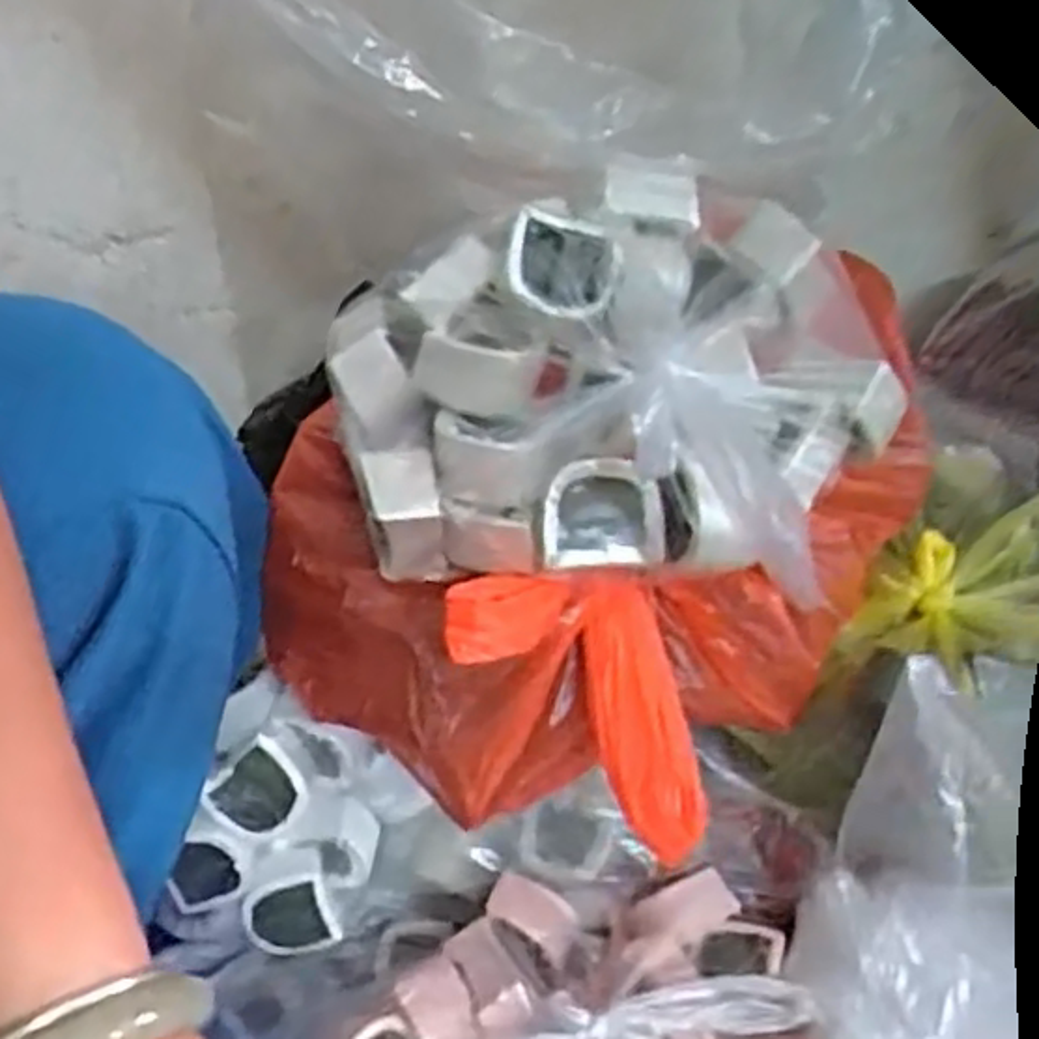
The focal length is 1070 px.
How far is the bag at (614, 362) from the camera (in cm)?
42.9
